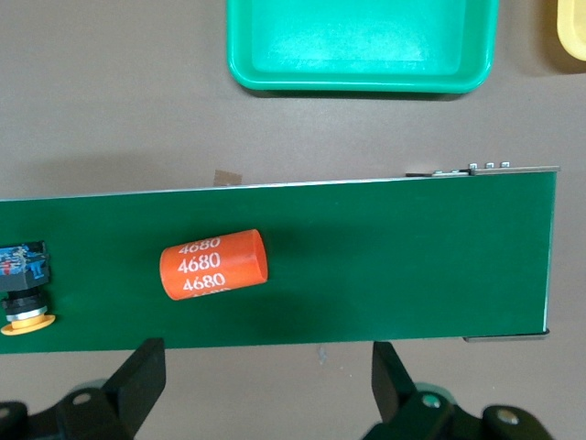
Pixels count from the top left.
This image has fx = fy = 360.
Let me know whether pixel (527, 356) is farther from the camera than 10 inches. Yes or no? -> yes
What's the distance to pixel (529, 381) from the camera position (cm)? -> 40.8 centimeters
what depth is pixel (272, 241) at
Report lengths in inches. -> 12.5 inches
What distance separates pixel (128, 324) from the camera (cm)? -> 33.3 centimeters
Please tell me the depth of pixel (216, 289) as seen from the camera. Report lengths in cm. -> 27.7 centimeters
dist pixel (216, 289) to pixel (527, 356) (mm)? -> 366 millimeters
